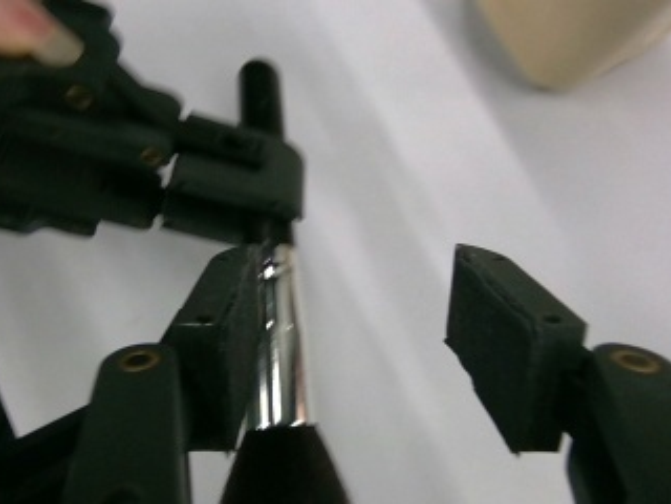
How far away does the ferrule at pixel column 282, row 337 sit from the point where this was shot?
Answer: Roughly 11.4 centimetres
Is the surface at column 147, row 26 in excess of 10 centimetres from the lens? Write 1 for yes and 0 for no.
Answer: 1
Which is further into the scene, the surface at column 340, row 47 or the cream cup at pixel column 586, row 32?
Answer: The surface at column 340, row 47
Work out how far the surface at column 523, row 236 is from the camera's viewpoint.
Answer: Roughly 21.5 centimetres
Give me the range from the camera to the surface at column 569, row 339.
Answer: Roughly 7.1 centimetres
